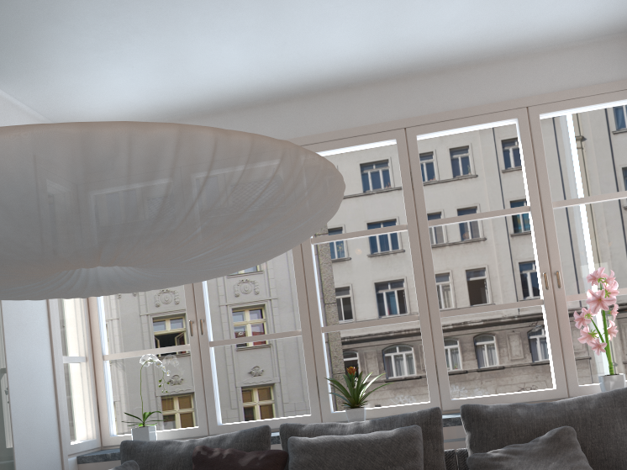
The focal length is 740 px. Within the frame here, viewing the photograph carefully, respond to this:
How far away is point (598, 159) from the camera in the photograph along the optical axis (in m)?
52.4

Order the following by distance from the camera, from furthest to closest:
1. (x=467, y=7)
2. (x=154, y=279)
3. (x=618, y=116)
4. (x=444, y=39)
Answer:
1. (x=618, y=116)
2. (x=444, y=39)
3. (x=467, y=7)
4. (x=154, y=279)

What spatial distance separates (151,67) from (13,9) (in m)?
0.84

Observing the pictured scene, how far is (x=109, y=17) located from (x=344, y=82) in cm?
153

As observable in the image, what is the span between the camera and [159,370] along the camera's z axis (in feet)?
206

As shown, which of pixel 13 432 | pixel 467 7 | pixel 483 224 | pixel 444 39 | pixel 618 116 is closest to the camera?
pixel 13 432

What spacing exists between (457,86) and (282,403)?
57381 millimetres

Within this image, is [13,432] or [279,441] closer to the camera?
[13,432]

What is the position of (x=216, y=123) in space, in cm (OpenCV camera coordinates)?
(-59, -68, 464)

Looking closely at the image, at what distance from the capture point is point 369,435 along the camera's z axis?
137 inches

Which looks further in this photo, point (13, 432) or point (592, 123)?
point (592, 123)

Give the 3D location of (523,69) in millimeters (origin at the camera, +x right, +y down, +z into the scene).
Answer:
(1189, -930, 4389)

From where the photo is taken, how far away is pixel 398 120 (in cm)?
444

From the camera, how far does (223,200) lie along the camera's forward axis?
5.52ft

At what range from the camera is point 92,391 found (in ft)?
14.5

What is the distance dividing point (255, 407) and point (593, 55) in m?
58.4

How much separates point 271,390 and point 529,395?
57.7 m

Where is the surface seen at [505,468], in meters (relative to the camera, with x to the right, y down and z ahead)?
(0.85, 1.03, 3.20)

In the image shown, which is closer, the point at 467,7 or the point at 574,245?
the point at 467,7

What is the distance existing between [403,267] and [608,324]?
1616 cm

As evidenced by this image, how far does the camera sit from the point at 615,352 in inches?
1970

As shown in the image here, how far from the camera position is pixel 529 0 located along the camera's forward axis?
12.4 feet

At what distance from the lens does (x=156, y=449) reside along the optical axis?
3.74 metres
